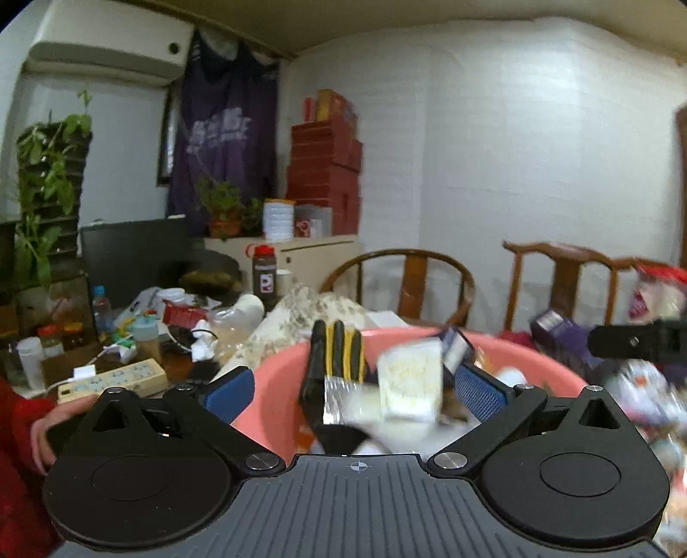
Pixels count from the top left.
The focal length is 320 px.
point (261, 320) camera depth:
0.671 metres.
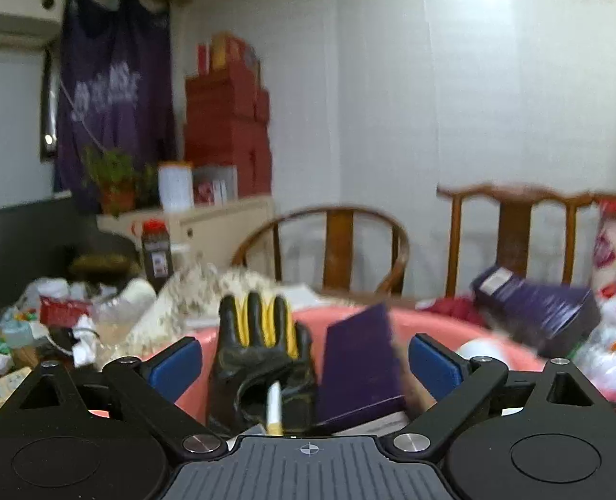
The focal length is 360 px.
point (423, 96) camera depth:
1.314 metres.
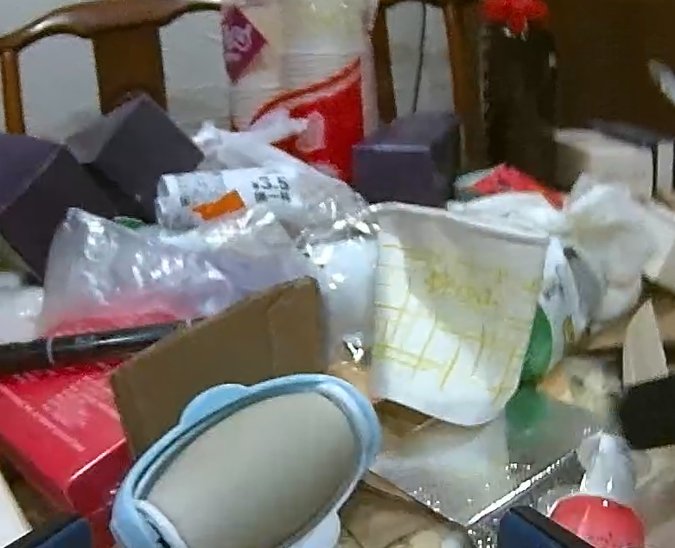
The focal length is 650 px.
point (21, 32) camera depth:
0.869 metres.
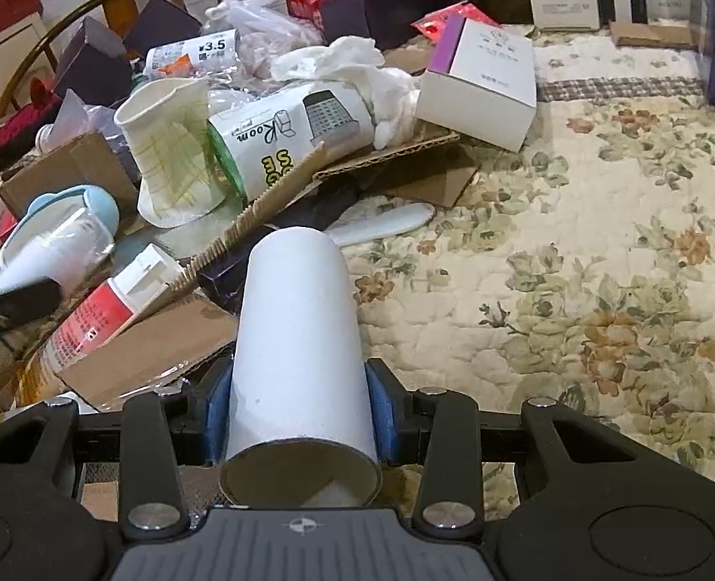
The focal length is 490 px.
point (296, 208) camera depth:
0.237 metres.
